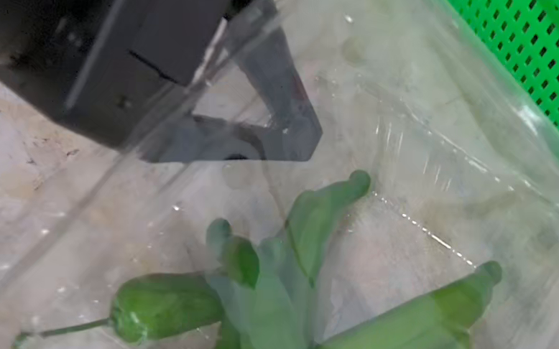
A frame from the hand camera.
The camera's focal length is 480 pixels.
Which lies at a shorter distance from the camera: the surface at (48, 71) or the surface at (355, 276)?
Of the surface at (355, 276) and the surface at (48, 71), the one nearer the lens is the surface at (48, 71).

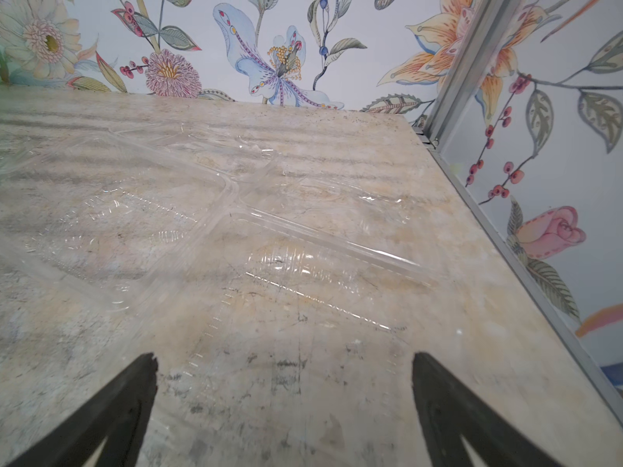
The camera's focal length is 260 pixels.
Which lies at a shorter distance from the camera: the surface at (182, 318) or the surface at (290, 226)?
Of the surface at (290, 226) and the surface at (182, 318), the one nearer the lens is the surface at (182, 318).

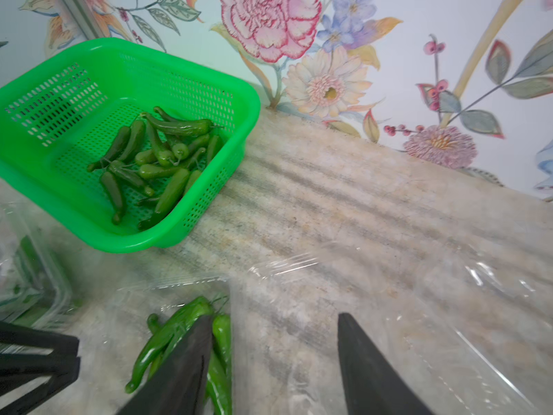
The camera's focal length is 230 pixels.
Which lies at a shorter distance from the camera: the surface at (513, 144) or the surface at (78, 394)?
Of the surface at (78, 394) and the surface at (513, 144), the one nearer the lens is the surface at (78, 394).

